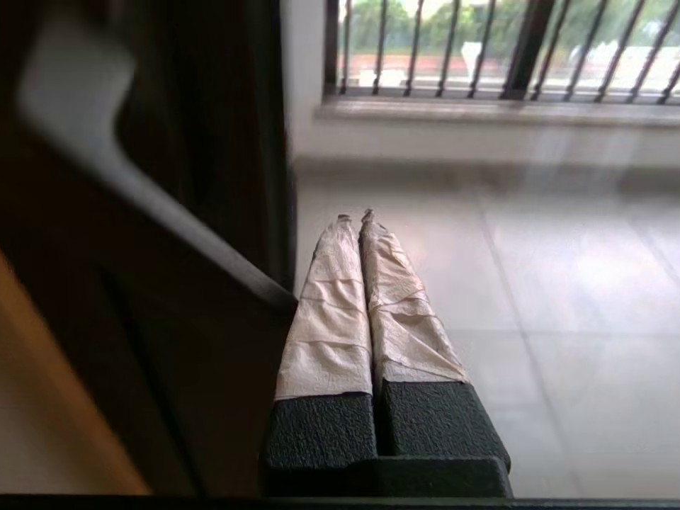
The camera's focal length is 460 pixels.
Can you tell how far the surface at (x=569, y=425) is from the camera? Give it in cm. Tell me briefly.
The surface at (x=569, y=425) appears at a camera distance of 120.3 centimetres.
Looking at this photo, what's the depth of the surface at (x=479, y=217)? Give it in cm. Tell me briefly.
In camera coordinates, the surface at (x=479, y=217) has a depth of 173.5 centimetres.
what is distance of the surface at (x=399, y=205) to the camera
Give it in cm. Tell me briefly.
The surface at (x=399, y=205) has a depth from the camera of 175.5 centimetres.
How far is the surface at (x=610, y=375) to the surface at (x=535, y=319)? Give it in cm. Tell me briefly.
distance from the surface at (x=610, y=375) to the surface at (x=535, y=319) is roughly 24.3 centimetres
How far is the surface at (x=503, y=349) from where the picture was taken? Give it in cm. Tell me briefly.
Along the camera's viewing axis, the surface at (x=503, y=349) is 134.6 centimetres out.
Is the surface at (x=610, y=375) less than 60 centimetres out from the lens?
No
